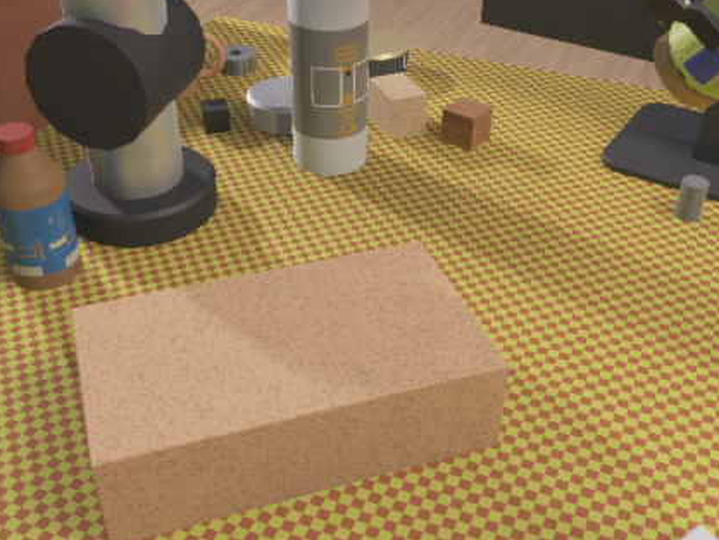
**Question:** Where along the depth axis is the cylinder seen at 692,199, counting from the camera?
**Answer:** About 796 mm

**Question:** Depth comparison between the box seen at 280,387 and the gear seen at 238,61: which is farther?
**Answer:** The gear

**Question:** Please give distance of the spot at 606,150 from the monitor seen at 600,12.
**Answer:** About 141 mm

**Question:** distance from camera to the monitor seen at 600,12?
**Answer:** About 890 mm

